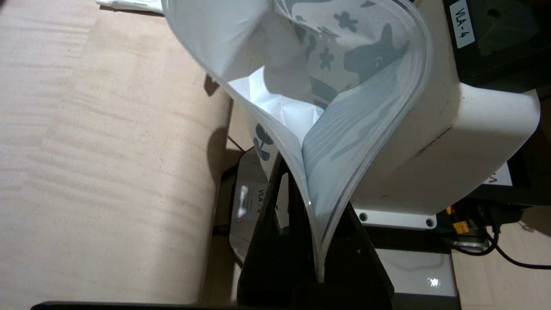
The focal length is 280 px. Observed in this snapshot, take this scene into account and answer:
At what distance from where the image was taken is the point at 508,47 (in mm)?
173

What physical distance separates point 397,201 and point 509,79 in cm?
19.6

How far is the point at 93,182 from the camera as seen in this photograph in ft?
0.678

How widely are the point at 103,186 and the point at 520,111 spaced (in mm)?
295

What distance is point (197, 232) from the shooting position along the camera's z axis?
21.9 centimetres

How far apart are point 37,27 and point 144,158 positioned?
0.160m

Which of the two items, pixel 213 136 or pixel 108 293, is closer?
pixel 108 293

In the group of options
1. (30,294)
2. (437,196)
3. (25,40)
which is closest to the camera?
(30,294)

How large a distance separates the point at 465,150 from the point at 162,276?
9.54 inches

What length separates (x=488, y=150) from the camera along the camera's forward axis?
0.212m

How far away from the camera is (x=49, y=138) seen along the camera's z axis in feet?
0.698

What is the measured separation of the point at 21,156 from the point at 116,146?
65 millimetres

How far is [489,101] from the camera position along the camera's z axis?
0.180m

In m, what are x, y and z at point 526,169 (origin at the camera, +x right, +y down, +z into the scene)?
(0.354, 0.017, 0.396)

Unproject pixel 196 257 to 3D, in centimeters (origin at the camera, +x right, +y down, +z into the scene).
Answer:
(-6.2, 7.7, 21.5)

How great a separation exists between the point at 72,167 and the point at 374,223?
339mm

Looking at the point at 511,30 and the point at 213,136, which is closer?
the point at 511,30

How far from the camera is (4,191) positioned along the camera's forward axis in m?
0.195

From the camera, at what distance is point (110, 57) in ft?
0.810

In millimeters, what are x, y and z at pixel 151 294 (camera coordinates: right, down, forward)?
(-86, 94, 189)

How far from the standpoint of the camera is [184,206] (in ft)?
0.710

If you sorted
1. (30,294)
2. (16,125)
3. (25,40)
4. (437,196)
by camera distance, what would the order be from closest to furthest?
(30,294) < (16,125) < (25,40) < (437,196)

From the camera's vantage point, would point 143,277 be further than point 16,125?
No
